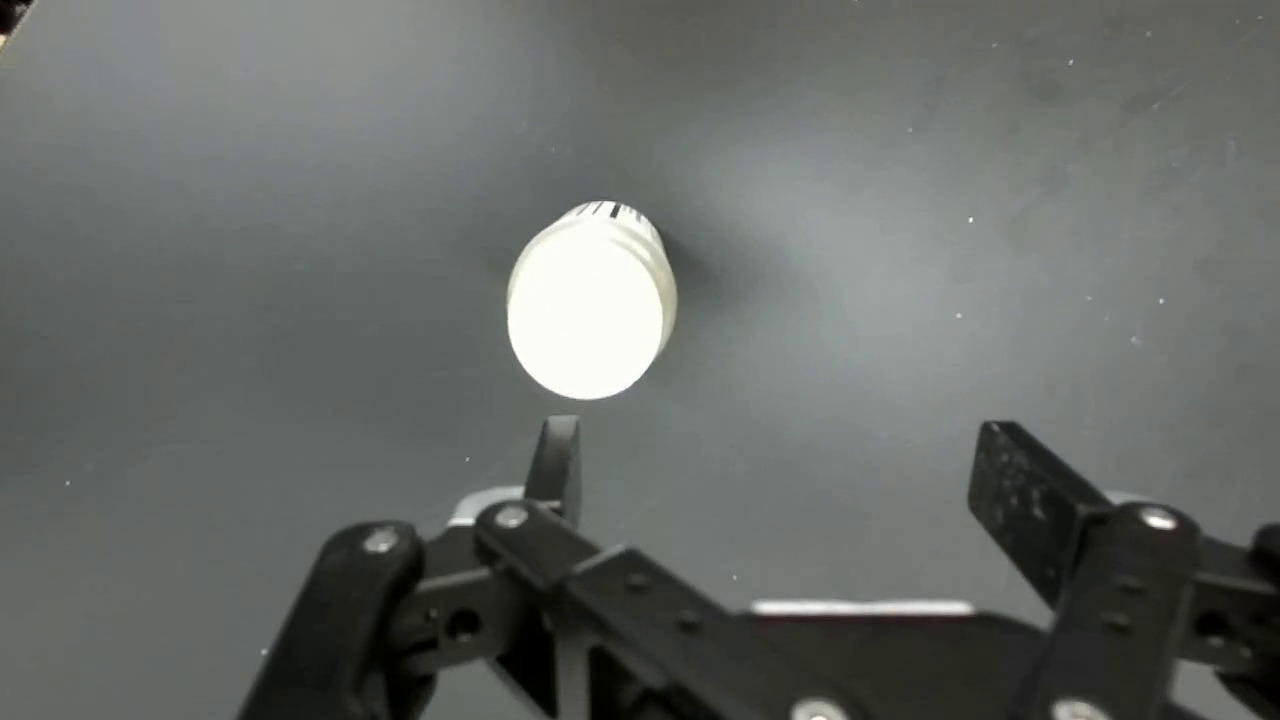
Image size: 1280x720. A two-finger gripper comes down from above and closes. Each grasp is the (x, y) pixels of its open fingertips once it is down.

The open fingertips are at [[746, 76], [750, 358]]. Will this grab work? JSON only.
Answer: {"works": false, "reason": "misses"}

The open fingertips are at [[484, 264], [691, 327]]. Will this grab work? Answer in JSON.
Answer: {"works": true}

